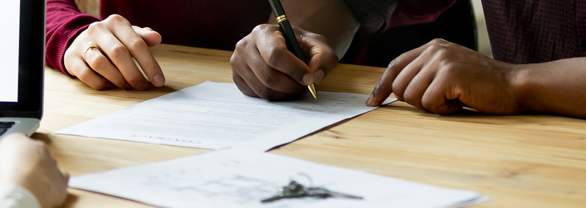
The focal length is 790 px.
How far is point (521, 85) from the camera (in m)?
0.728
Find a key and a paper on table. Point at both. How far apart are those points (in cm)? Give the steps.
Key: at (328, 193), depth ≈ 51.9 cm
Paper on table: at (222, 119), depth ≈ 69.1 cm
Offset across the image ≈ 9.6 cm
Depth offset = 69.1 - 51.9 = 17.2 cm
Straight-line distance = sqrt(offset across the image^2 + depth offset^2) = sqrt(9.6^2 + 17.2^2) = 19.7 cm
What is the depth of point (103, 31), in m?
0.865
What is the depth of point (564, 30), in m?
0.889
